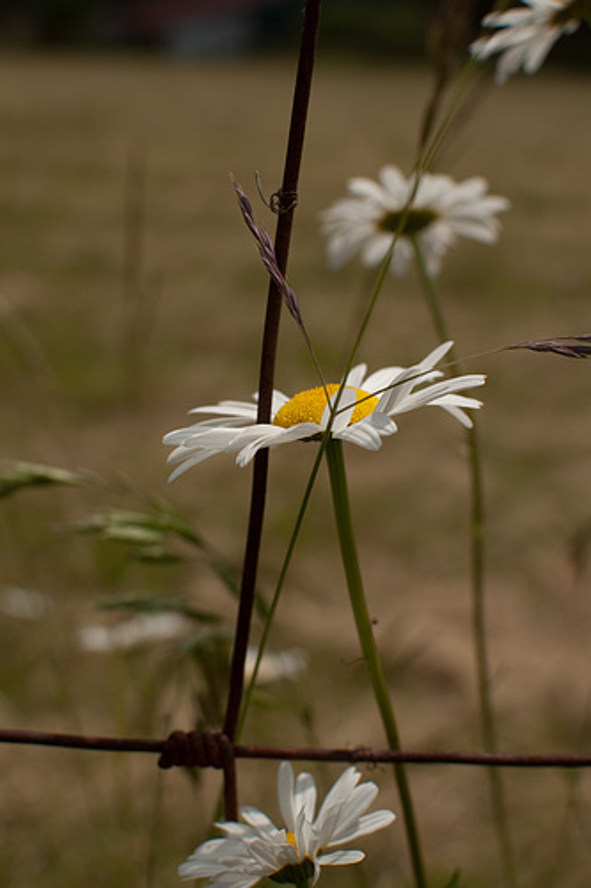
distance from the yellow flower center at pixel <318, 405> to the wire twist knot at pixel <197, 750> (inches) = 2
